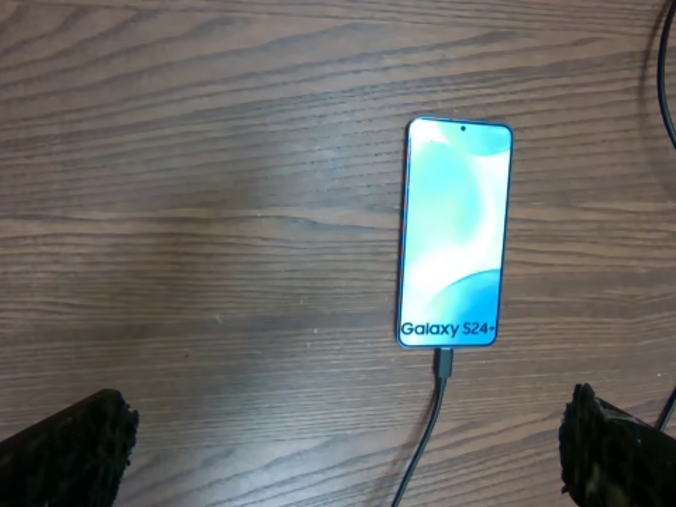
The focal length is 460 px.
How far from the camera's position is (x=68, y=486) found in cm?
8.0

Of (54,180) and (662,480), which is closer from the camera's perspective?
(662,480)

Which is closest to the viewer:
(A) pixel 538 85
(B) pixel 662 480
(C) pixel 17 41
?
(B) pixel 662 480

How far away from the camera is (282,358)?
31.6 cm

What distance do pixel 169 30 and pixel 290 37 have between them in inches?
2.88

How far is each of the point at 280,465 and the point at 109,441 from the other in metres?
0.261

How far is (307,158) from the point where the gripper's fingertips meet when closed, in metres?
0.229

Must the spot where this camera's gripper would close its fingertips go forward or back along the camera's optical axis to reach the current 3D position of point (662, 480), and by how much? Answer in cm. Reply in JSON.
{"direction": "back", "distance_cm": 2.8}

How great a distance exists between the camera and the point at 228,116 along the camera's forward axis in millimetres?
292

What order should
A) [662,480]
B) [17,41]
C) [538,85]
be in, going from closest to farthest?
[662,480] < [17,41] < [538,85]

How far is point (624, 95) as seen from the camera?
0.332 m

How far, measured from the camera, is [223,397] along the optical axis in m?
0.313

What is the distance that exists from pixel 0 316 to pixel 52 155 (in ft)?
0.340

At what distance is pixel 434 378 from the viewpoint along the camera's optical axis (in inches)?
13.18

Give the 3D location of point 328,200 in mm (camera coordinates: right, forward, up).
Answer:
(-6, 308, 35)

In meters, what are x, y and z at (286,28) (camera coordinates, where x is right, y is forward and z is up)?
(-0.032, 0.291, 0.142)

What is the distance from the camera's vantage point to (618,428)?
78mm

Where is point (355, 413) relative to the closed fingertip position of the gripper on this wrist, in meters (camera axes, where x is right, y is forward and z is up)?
(0.011, 0.234, -0.081)

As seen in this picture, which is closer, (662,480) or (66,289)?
(662,480)

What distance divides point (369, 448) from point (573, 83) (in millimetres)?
304

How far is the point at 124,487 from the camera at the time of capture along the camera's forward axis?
30.9 cm

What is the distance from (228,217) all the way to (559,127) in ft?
0.799

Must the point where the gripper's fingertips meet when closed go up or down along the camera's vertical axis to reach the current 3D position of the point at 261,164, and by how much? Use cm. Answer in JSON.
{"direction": "up", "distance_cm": 9.2}

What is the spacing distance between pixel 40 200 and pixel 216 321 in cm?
12.8

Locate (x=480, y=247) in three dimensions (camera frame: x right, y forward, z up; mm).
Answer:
(101, 319, 4)

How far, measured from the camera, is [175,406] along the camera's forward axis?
308mm

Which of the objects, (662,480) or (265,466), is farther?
(265,466)
